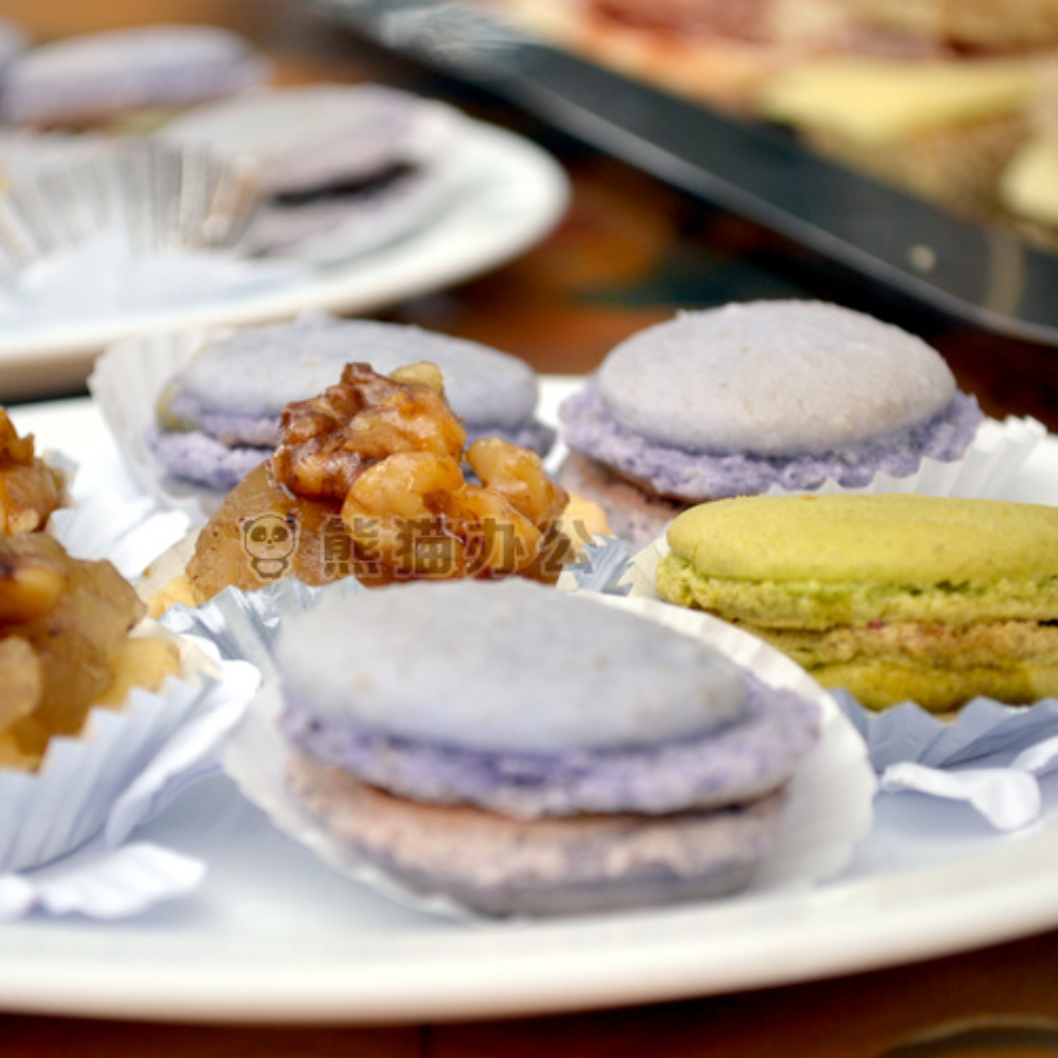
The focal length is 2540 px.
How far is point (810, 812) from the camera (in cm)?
22.8
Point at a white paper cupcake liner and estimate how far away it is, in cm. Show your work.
Location: (785, 867)
Opposite edges: (228, 747), (873, 778)
Size in pixels = sqrt((873 - 228)**2 + (778 - 747)**2) = 646 px
Real size ~ 5.8 cm
Depth = focal length * real size / size in pixels = 2540 * 5.8 / 646 = 22.8 cm
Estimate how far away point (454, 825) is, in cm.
21.3
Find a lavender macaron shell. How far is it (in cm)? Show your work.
Location: (580, 772)
Opposite edges: (302, 751), (812, 742)
Size in pixels = sqrt((812 - 302)**2 + (751 - 742)**2) = 510 px
Real size ~ 4.3 cm
Depth = focal length * real size / size in pixels = 2540 * 4.3 / 510 = 21.4 cm
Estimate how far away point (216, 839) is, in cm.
23.9
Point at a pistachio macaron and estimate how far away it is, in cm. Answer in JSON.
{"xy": [903, 591], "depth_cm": 24.1}
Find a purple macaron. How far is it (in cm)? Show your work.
Location: (532, 745)
Opposite edges: (283, 694), (785, 791)
Size in pixels = sqrt((785 - 283)**2 + (791 - 694)**2) = 511 px
Real size ~ 4.3 cm
Depth = focal length * real size / size in pixels = 2540 * 4.3 / 511 = 21.4 cm
